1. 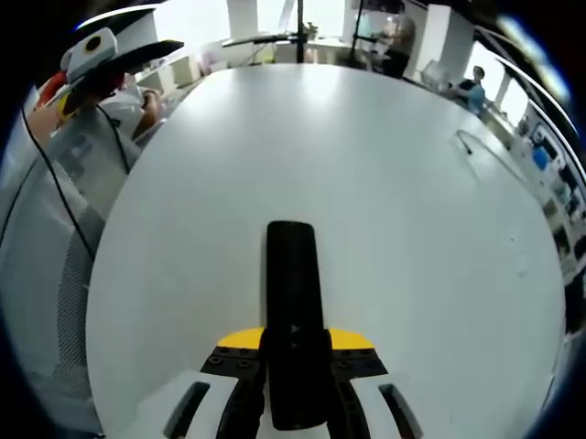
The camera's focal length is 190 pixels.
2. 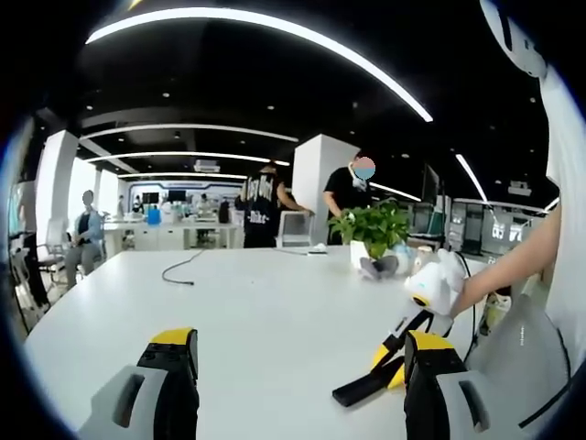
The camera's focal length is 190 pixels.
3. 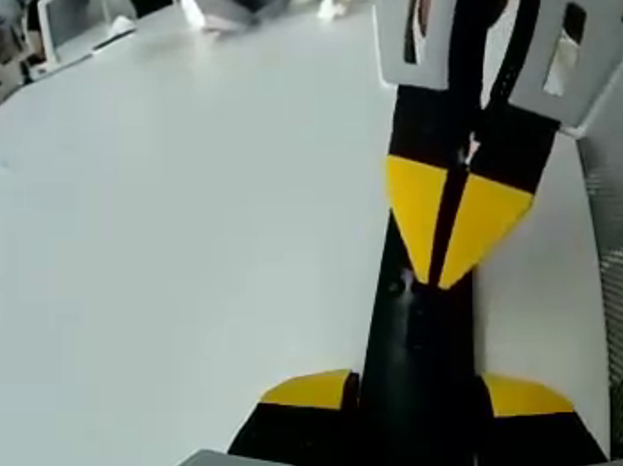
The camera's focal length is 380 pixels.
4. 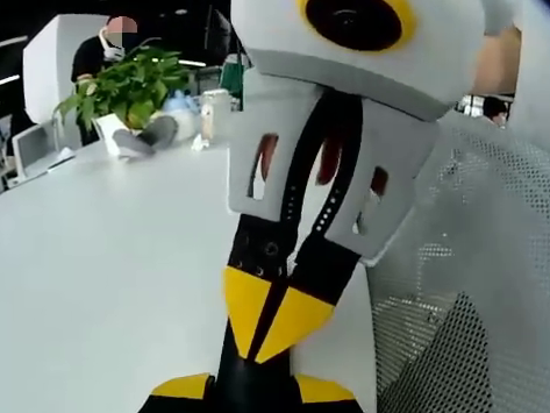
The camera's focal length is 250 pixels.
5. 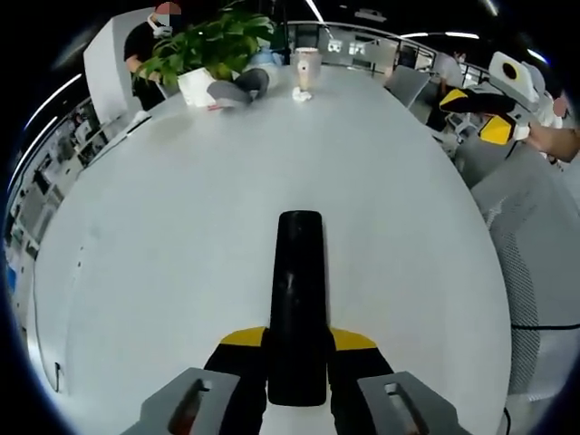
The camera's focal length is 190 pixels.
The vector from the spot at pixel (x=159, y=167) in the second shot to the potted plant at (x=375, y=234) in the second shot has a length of 5.885 m.
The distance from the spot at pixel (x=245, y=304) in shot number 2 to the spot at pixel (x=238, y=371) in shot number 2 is 0.234 m.
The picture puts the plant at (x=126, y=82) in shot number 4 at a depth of 0.470 m.
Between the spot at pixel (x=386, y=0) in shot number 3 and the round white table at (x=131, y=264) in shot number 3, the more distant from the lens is the round white table at (x=131, y=264) in shot number 3.
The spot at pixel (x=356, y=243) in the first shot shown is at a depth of 0.154 m.
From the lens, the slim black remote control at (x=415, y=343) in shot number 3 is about 0.118 m away.
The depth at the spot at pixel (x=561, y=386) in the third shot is 0.104 m.
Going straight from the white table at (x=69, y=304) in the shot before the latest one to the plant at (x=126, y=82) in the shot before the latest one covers 0.555 m.
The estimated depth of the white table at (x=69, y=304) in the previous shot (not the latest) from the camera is 0.136 m.
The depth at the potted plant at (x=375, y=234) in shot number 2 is 0.775 m.
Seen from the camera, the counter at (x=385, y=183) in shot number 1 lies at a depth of 0.188 m.
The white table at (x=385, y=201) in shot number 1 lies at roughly 0.176 m from the camera.
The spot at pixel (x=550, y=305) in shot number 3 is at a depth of 0.128 m.
